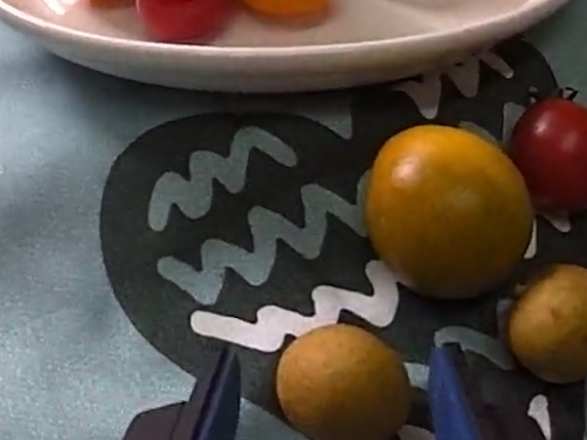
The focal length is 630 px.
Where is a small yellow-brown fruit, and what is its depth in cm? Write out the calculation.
Location: (345, 386)
Edge pixels: (281, 413), (403, 363)
Span in the image = √((403 − 281)² + (413 − 363)²) = 132 px
True span ≈ 2.6 cm
Distance = focal length × true span / span in the image = 630 × 2.6 / 132 = 12.4 cm
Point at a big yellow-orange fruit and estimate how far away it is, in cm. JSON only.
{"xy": [451, 209], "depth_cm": 13.4}
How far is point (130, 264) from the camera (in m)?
0.153
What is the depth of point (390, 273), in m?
0.157
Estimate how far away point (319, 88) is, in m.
0.176
